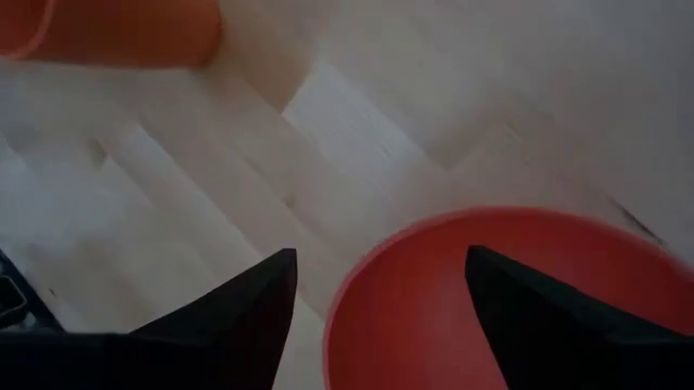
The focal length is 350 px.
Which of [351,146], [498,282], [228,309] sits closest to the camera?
[228,309]

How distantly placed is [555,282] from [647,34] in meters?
0.150

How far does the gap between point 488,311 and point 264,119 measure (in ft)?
0.627

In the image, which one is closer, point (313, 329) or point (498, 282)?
point (498, 282)

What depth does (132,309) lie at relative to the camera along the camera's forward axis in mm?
320

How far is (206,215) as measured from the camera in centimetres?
26.9

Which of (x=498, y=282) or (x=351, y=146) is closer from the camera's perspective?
(x=498, y=282)

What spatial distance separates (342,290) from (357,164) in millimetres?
85

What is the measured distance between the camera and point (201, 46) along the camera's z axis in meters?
0.219

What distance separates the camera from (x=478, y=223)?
155 mm

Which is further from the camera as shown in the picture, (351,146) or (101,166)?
(101,166)

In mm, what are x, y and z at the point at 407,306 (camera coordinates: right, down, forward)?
(32, 60, 195)

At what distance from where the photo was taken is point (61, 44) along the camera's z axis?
6.12 inches

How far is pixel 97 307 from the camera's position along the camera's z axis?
33.8cm

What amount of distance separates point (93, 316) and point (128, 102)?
217mm

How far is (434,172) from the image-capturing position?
0.663 feet

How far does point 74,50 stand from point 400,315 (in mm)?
207

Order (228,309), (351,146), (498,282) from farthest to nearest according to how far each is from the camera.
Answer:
(351,146) → (498,282) → (228,309)

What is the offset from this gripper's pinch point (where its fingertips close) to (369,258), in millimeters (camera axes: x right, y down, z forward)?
(-1, 9, 52)

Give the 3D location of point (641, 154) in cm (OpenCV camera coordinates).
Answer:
(13.8, -2.0, 16.5)

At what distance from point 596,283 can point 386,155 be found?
122mm

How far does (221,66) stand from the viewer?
242mm

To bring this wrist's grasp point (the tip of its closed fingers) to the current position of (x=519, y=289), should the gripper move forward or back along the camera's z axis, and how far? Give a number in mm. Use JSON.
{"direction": "back", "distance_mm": 32}

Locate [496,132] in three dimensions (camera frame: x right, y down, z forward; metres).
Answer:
(0.078, -0.034, 0.187)

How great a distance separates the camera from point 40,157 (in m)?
0.332

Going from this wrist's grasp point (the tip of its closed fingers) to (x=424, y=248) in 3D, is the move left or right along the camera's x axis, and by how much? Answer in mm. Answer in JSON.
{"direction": "right", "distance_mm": 27}

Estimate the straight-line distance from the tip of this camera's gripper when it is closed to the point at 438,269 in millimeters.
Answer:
91
